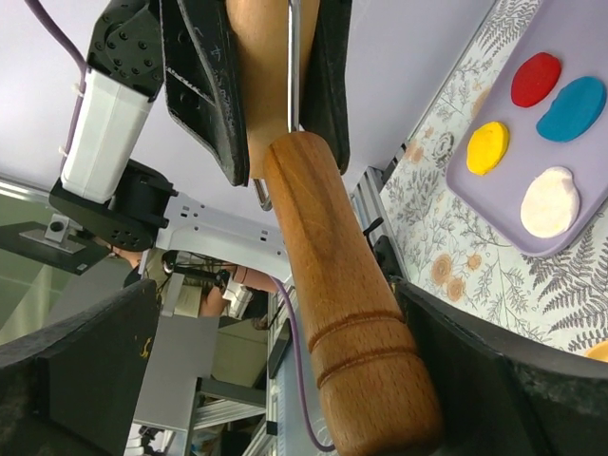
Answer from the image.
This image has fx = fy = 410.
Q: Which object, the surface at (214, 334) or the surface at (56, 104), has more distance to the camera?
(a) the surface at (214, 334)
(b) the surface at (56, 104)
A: a
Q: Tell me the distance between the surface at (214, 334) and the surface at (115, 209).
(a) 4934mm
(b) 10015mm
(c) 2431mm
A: c
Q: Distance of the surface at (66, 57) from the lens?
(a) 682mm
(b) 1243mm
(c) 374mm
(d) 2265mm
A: a
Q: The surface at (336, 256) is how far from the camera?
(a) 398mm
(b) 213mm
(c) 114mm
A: c
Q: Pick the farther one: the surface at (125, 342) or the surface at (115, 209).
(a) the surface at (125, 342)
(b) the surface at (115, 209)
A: b
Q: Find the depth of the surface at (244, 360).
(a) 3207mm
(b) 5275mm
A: a
